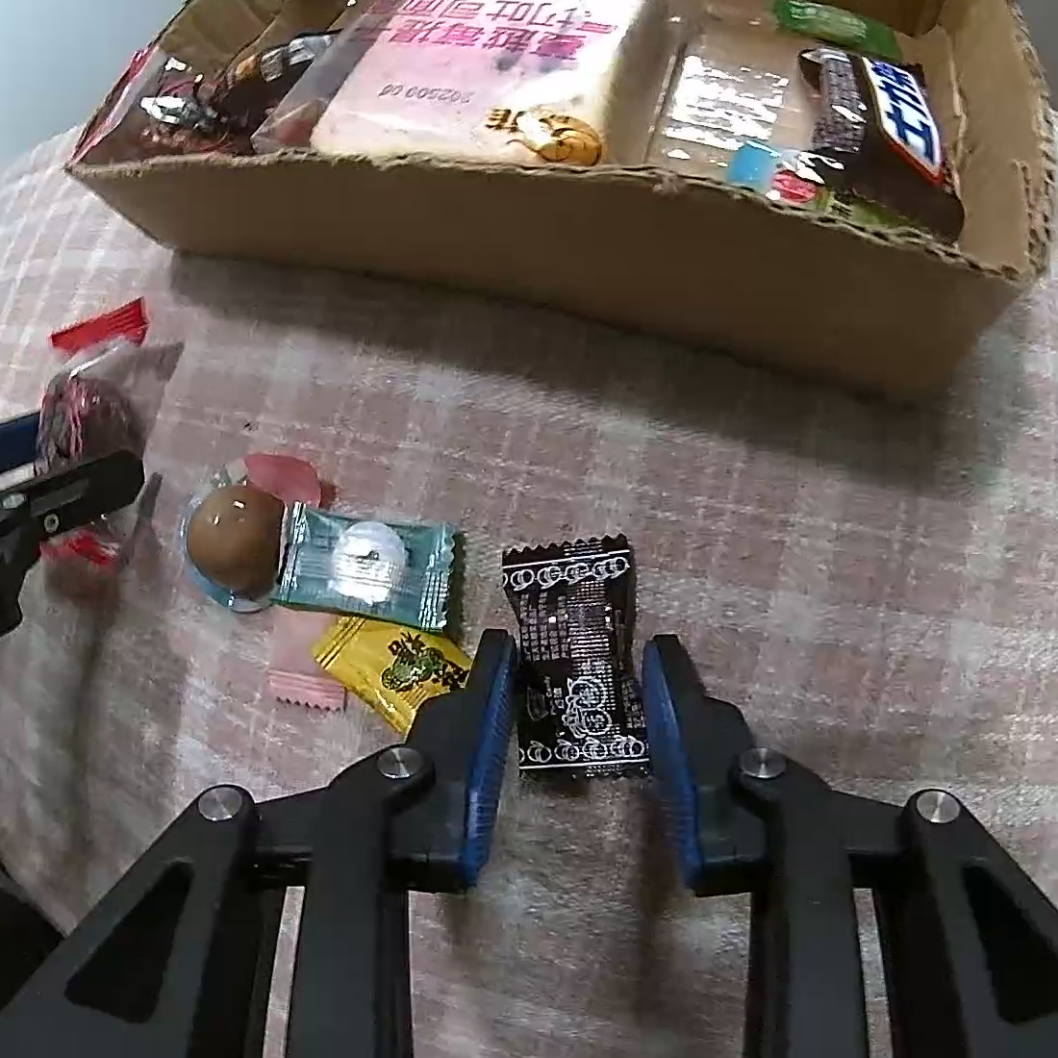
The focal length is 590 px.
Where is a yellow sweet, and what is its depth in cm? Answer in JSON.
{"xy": [397, 667], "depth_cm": 12.4}
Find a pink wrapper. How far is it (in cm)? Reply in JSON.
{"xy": [301, 672], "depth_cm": 13.3}
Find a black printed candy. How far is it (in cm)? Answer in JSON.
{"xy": [575, 643], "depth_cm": 12.1}
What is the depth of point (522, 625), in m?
0.123
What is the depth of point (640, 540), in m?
0.131
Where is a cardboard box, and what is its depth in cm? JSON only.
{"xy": [570, 278], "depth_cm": 11.8}
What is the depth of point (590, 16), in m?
0.120
